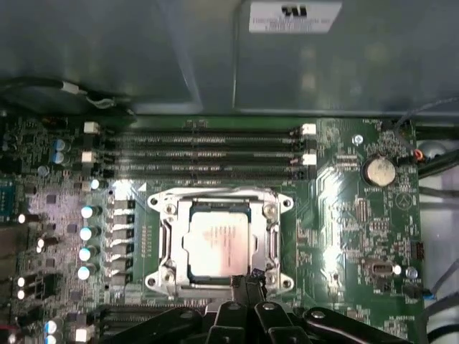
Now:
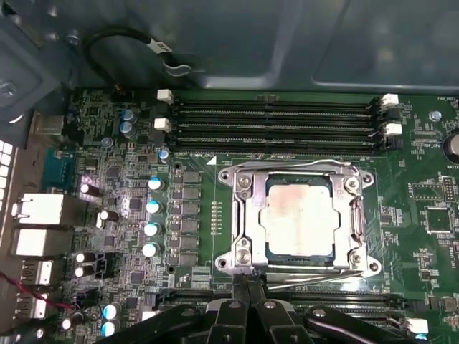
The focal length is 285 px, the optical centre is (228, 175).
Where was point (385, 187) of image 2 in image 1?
[304, 210]
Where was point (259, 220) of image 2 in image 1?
[183, 244]
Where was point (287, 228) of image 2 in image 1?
[208, 252]
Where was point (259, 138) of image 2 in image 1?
[186, 165]
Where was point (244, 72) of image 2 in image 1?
[169, 102]
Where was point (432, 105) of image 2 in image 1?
[356, 129]
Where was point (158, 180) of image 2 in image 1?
[89, 209]
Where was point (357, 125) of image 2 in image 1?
[280, 151]
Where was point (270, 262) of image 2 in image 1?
[192, 282]
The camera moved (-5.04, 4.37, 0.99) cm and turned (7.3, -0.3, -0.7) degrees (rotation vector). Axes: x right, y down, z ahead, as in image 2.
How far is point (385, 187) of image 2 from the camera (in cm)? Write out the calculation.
Match in image 1: (304, 210)
Lens distortion: small
With the camera's turn undone = (304, 210) rotated by (-7.3, 0.3, 0.7) degrees = (307, 249)
Disparity in x = 307 - 385 = -78 px
Pixels from centre = 307 - 228 = 79 px
Depth = (focal length × move right - pixels from centre × move ahead) / disparity = (285 × (-5.04) - 79 × 0.99) / (-78) = (-1436.4 - 78.21) / (-78) = -1514.61 / (-78) = 19.4 cm
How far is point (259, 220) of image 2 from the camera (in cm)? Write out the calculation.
Match in image 1: (183, 244)
Lens distortion: small
With the camera's turn undone = (183, 244) rotated by (-7.3, 0.3, 0.7) degrees = (182, 283)
Disparity in x = 182 - 259 = -77 px
Pixels from centre = 182 - 228 = -46 px
Depth = (focal length × move right - pixels from centre × move ahead) / disparity = (285 × (-5.04) - (-46) × 0.99) / (-77) = (-1436.4 - (-45.54)) / (-77) = -1390.86 / (-77) = 18.1 cm
